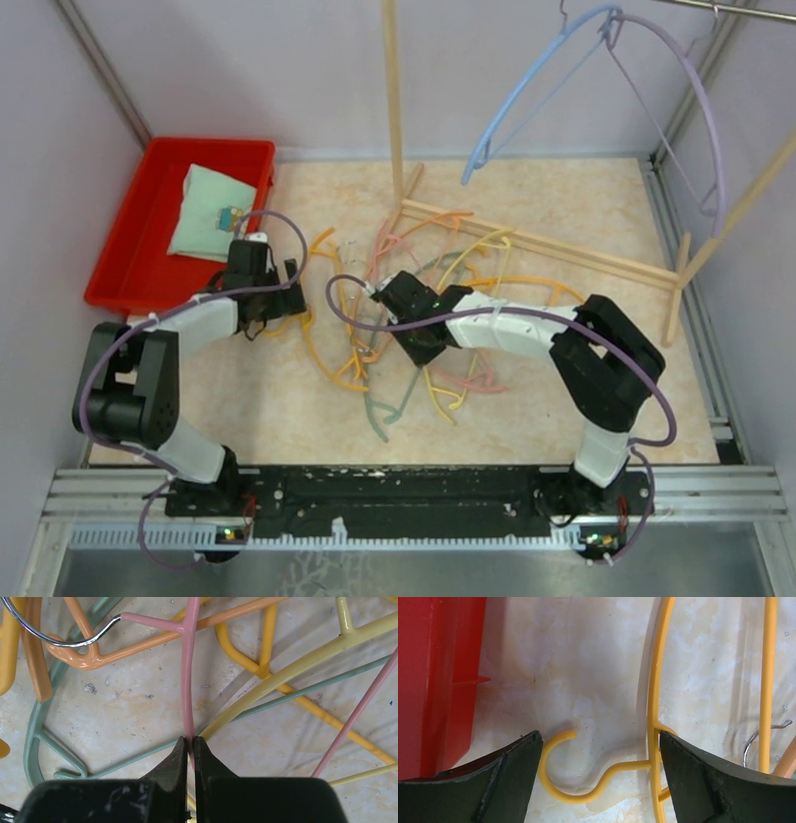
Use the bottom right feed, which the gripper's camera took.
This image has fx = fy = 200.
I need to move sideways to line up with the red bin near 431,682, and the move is 6 cm left.
